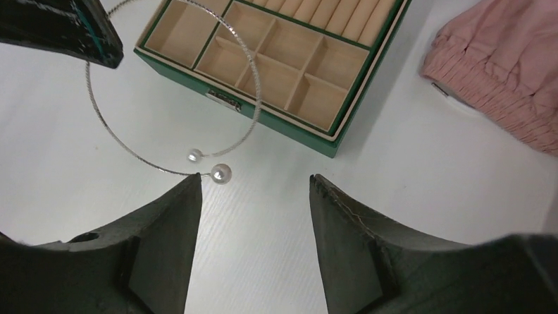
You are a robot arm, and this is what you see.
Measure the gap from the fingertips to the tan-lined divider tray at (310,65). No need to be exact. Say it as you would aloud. sixteen centimetres
